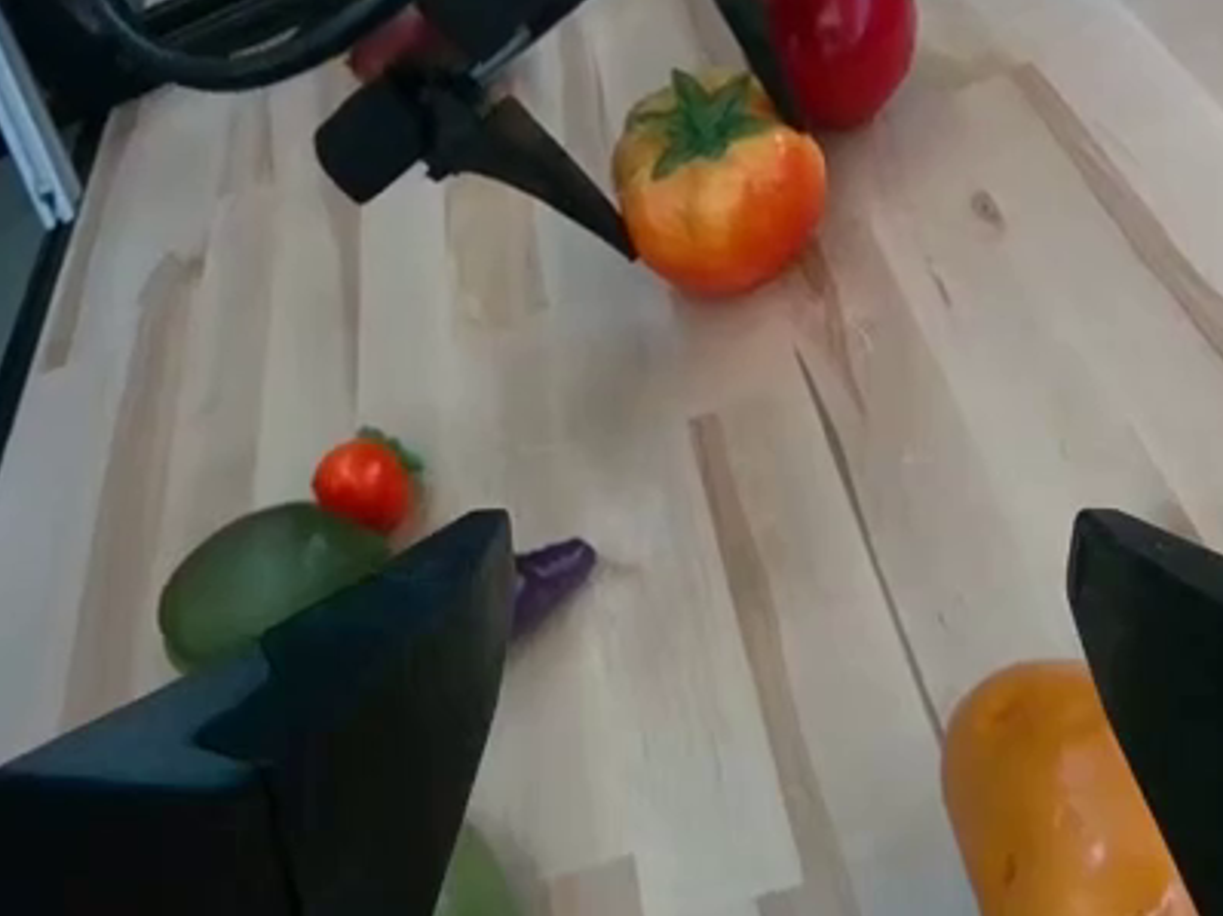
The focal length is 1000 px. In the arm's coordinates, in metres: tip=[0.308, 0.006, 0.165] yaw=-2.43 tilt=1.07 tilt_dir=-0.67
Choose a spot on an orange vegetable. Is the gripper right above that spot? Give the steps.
Orange vegetable: at (715, 173)
Going straight down, the gripper lands at: (978, 857)
Offset right in the image ≈ -0.051 m
Offset up in the image ≈ 0.215 m
Image right, in the arm's axes = (cos(yaw), sin(yaw)) = (cos(-2.43), sin(-2.43)) = (-0.757, -0.653)
Image up, in the arm's axes = (-sin(yaw), cos(yaw)) = (0.653, -0.757)
Move = offset right × image right + offset up × image up = -0.051 × (-0.757, -0.653) + 0.215 × (0.653, -0.757) = (0.179, -0.129) m
Goal = tip + move = (0.308, 0.006) + (0.179, -0.129) = (0.487, -0.123) m
Length of the move = √(0.179² + (-0.129)²) = 0.221 m
Lined up (within 0.02 m)? 0.221 ≥ 0.02, so no
